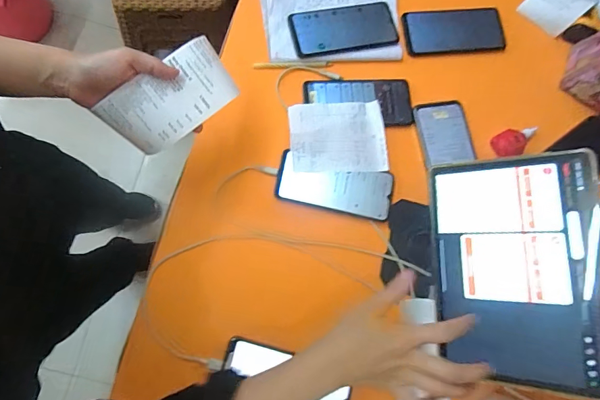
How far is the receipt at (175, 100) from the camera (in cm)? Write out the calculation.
Opposite edges: (102, 121), (213, 47)
True size across the line of sight ≈ 15.1 cm
Size in the image = √((213 - 102)² + (121 - 47)²) = 133 px
Focal length ≈ 390 px
Distance from the camera = focal length × true size / size in the image = 390 × 15.1 / 133 = 44.3 cm
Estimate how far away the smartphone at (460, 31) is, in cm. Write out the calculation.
Opposite edges: (404, 35), (503, 29)
True size across the line of sight ≈ 16.3 cm
Size in the image = √((503 - 404)² + (35 - 29)²) = 99 px
Distance from the camera = focal length × true size / size in the image = 390 × 16.3 / 99 = 64.2 cm
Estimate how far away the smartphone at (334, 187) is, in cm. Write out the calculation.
Opposite edges: (277, 173), (391, 199)
True size across the line of sight ≈ 16.8 cm
Size in the image = √((391 - 277)² + (199 - 173)²) = 117 px
Distance from the camera = focal length × true size / size in the image = 390 × 16.8 / 117 = 56.0 cm
